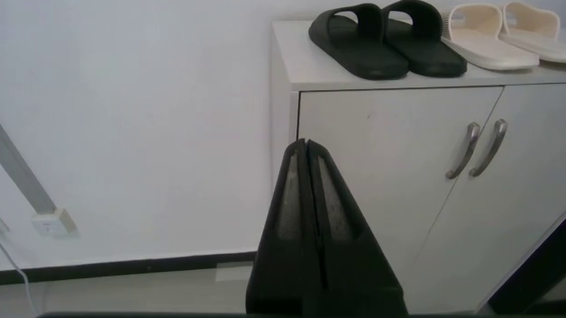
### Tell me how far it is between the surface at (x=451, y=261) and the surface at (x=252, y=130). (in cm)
51.9 centimeters

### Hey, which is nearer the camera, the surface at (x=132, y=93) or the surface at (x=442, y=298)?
The surface at (x=132, y=93)

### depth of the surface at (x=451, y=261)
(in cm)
61.5 centimeters

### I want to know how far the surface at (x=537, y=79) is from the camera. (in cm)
36.1 centimeters

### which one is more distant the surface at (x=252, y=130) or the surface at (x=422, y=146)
The surface at (x=252, y=130)

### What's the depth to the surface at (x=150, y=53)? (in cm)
56.5 centimeters

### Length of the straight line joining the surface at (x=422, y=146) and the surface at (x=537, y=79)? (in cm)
15.4 centimeters

